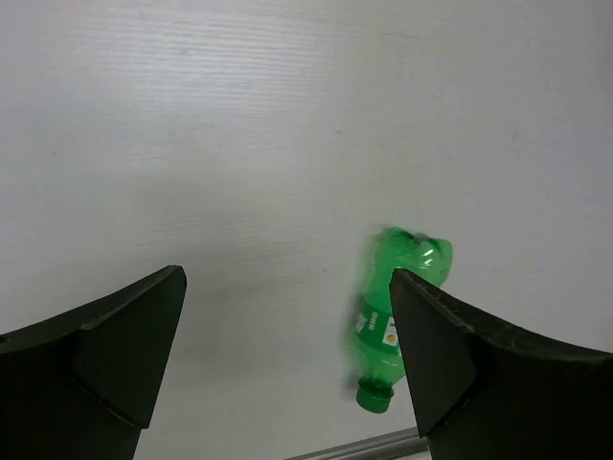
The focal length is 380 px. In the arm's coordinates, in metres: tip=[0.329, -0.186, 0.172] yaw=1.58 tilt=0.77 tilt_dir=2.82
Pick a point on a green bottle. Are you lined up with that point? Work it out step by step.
Green bottle: at (424, 254)
Going straight down, the gripper lands at: (233, 223)
Gap right in the picture ≈ 0.142 m
Gap up in the picture ≈ -0.023 m
Picture right, in the arm's axes = (cos(yaw), sin(yaw)) = (cos(1.58), sin(1.58)) = (-0.009, 1.000)
Picture up, in the arm's axes = (-sin(yaw), cos(yaw)) = (-1.000, -0.009)
Move = gap right × picture right + gap up × picture up = 0.142 × (-0.009, 1.000) + (-0.023) × (-1.000, -0.009) = (0.022, 0.142) m
Target = tip + move = (0.329, -0.186) + (0.022, 0.142) = (0.351, -0.044) m
Length of the move = √(0.022² + 0.142²) = 0.144 m
Lined up (within 0.02 m)? 0.144 ≥ 0.02, so no
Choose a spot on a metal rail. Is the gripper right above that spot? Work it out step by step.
Metal rail: at (400, 443)
Going straight down, the gripper lands at: (233, 223)
Gap right in the picture ≈ 0.166 m
Gap up in the picture ≈ -0.238 m
Picture right, in the arm's axes = (cos(yaw), sin(yaw)) = (cos(1.58), sin(1.58)) = (-0.009, 1.000)
Picture up, in the arm's axes = (-sin(yaw), cos(yaw)) = (-1.000, -0.009)
Move = gap right × picture right + gap up × picture up = 0.166 × (-0.009, 1.000) + (-0.238) × (-1.000, -0.009) = (0.237, 0.168) m
Target = tip + move = (0.329, -0.186) + (0.237, 0.168) = (0.566, -0.018) m
Length of the move = √(0.237² + 0.168²) = 0.291 m
Lined up (within 0.02 m)? 0.291 ≥ 0.02, so no
